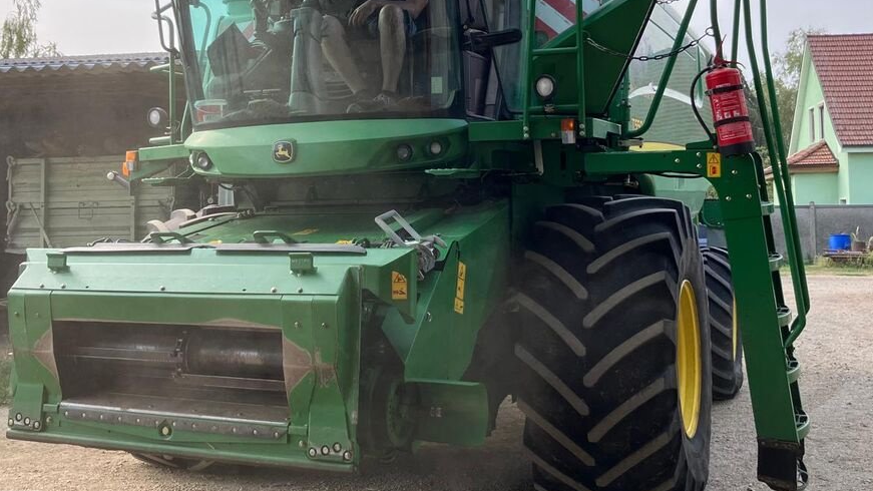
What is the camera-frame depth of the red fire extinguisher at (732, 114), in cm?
380.3
